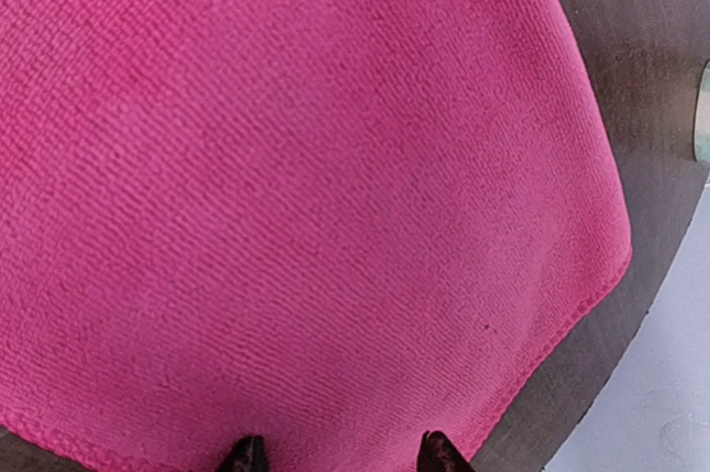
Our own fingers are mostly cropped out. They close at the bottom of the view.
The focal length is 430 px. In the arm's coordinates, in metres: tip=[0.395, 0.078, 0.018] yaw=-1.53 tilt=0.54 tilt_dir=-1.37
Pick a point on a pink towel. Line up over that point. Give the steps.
Pink towel: at (271, 179)
Going straight down, the gripper lands at: (331, 439)
Gap right in the image: about -0.009 m
Gap up in the image: about 0.065 m
Image right, in the arm's axes = (cos(yaw), sin(yaw)) = (cos(-1.53), sin(-1.53)) = (0.041, -0.999)
Image up, in the arm's axes = (-sin(yaw), cos(yaw)) = (0.999, 0.041)
Move = gap right * image right + gap up * image up = -0.009 * (0.041, -0.999) + 0.065 * (0.999, 0.041) = (0.065, 0.012) m
Goal = tip + move = (0.395, 0.078) + (0.065, 0.012) = (0.460, 0.090) m
Distance to move = sqrt(0.065^2 + 0.012^2) = 0.066 m
Already lined up (within 0.02 m)? 0.066 >= 0.02, so no
